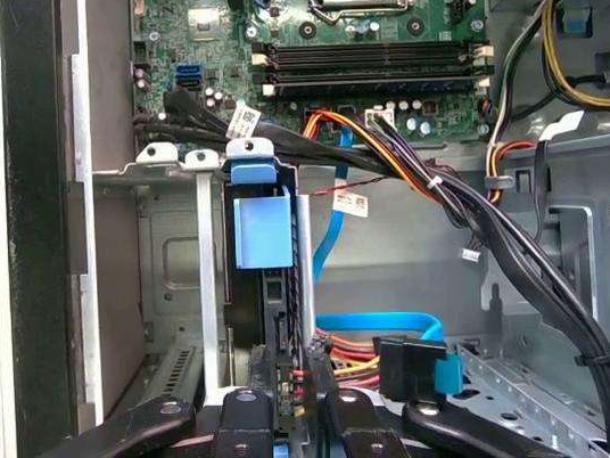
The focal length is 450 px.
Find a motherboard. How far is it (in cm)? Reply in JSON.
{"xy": [288, 14], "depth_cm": 30.8}
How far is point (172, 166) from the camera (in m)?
0.173
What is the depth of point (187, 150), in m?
0.305
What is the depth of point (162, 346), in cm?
31.5
